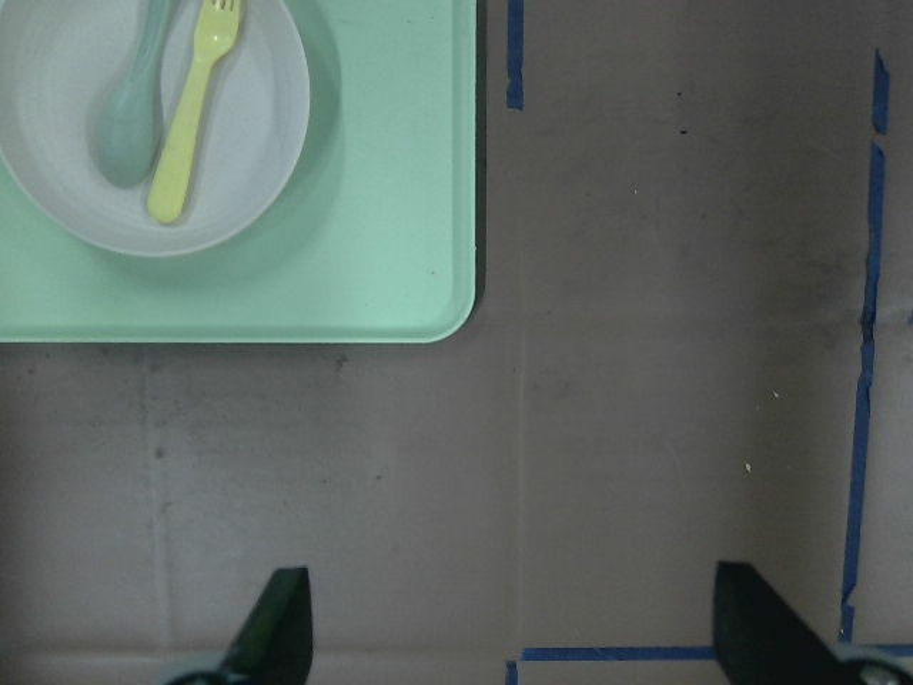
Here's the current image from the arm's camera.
[request] Suppose a camera move to centre the fork at x=217, y=32 is too large. Which side of centre will the fork at x=217, y=32 end up on, right or left?
[reply] right
[request] Splitting the photo down the middle, which half would be safe to throw away if the fork at x=217, y=32 is needed, right or left?
[reply] right
